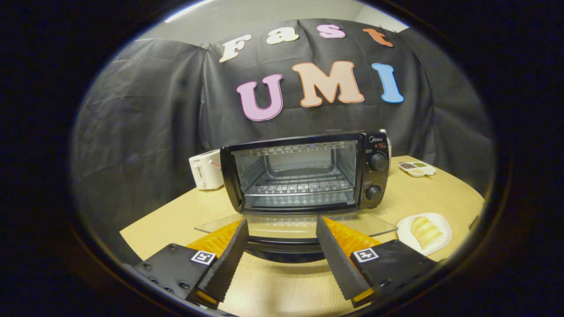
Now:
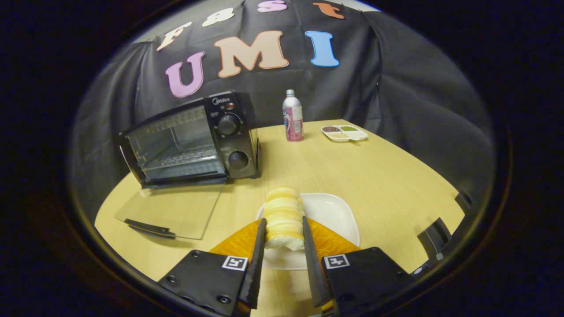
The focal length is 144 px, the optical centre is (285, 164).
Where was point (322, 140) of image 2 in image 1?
[403, 175]
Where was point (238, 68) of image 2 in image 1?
[319, 99]
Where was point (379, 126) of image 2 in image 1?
[434, 159]
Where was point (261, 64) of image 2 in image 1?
[340, 97]
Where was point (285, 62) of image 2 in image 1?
[361, 97]
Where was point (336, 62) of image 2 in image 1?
[401, 98]
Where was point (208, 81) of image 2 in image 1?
[287, 108]
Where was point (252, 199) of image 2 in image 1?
[382, 227]
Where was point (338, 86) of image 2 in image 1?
[404, 122]
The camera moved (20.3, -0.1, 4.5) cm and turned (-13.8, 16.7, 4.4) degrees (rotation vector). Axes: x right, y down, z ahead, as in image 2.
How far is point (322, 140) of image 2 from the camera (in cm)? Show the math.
In image 1: (403, 175)
Lens distortion: too large to triangulate
Estimated depth ≈ 50.4 cm
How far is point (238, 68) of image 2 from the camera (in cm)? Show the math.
In image 1: (319, 99)
Lens distortion: too large to triangulate
Estimated depth ≈ 55.7 cm
